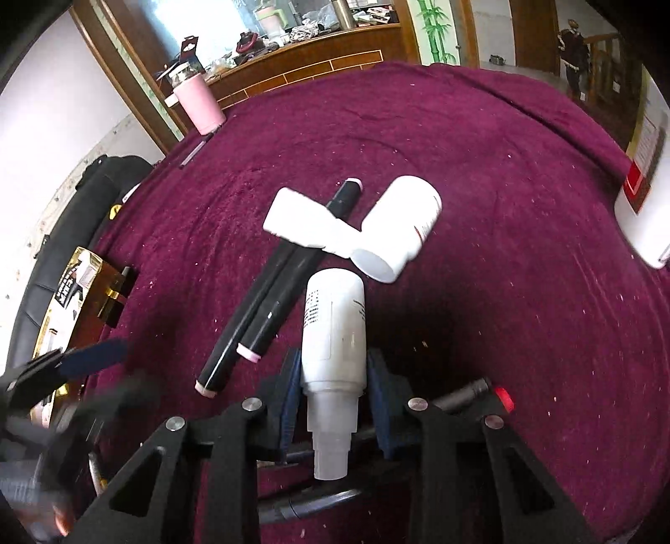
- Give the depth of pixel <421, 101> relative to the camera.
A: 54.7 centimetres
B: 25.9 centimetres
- B: 25.9 centimetres
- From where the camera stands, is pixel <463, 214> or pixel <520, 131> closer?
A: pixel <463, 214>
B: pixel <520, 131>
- A: pixel <463, 214>
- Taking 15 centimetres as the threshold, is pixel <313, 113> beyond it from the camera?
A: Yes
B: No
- A: Yes
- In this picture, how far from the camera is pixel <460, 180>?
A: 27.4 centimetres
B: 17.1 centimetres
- B: 17.1 centimetres
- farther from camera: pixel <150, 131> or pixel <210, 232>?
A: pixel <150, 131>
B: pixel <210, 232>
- A: pixel <150, 131>
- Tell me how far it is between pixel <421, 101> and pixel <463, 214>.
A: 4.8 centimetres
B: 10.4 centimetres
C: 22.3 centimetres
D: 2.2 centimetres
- C: 22.3 centimetres
